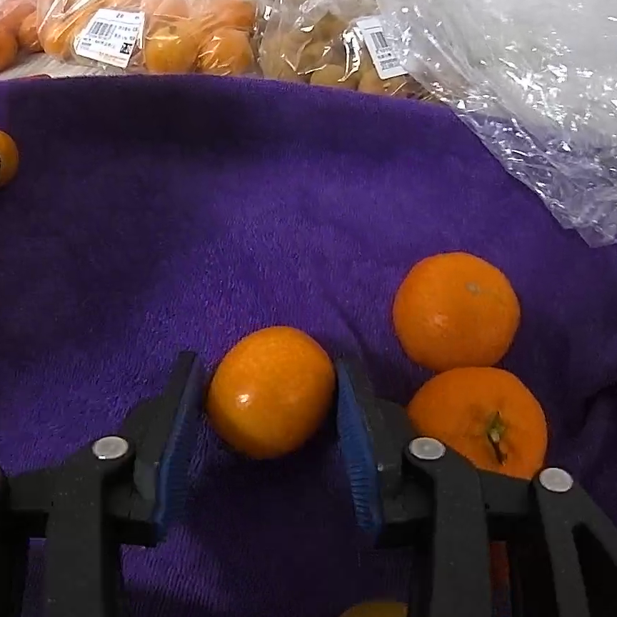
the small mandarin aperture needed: 0.035 m
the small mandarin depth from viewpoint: 0.103 m
